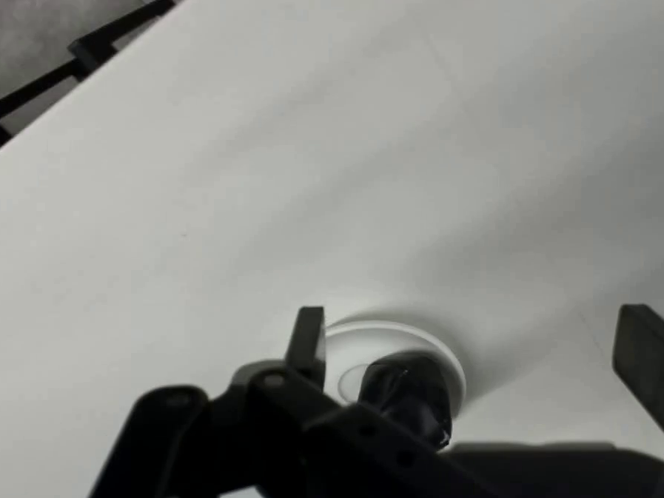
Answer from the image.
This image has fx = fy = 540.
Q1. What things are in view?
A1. Gripper, white round dish, shiny black object, white table

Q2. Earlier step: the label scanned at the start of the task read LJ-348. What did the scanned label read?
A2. LJ-348

Q3. How much farther away does the point at x=61, y=488 sit than the plate at x=376, y=328? No need to be exact.
A3. 89 millimetres.

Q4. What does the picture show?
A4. A black robot gripper is over a white surface, near a round white dish with a shiny black object in it.

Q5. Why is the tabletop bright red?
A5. It isn't red; it's white.

